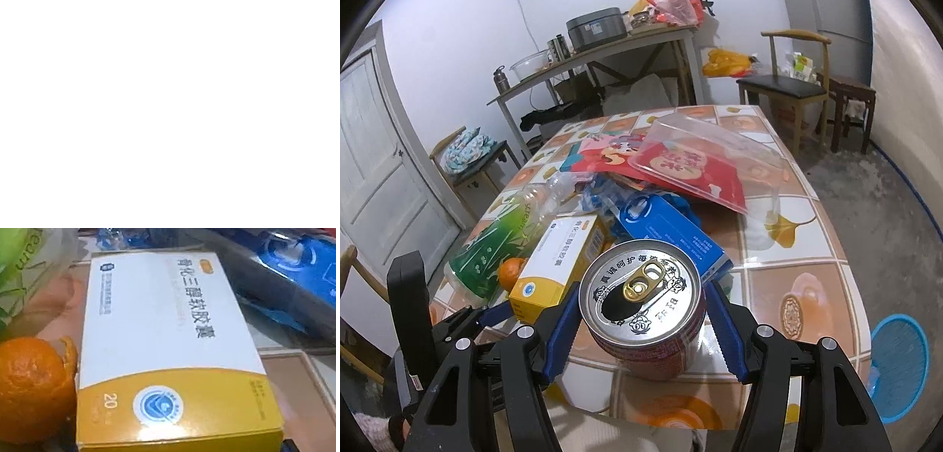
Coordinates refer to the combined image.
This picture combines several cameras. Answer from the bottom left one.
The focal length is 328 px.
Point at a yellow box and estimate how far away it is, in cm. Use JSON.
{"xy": [171, 380], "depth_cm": 11.8}
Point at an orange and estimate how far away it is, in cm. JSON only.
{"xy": [25, 391], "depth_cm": 10.7}
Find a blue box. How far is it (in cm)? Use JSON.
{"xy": [326, 284], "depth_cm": 17.2}
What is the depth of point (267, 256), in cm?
18.3
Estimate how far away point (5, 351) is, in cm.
11.3
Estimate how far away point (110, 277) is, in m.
0.157
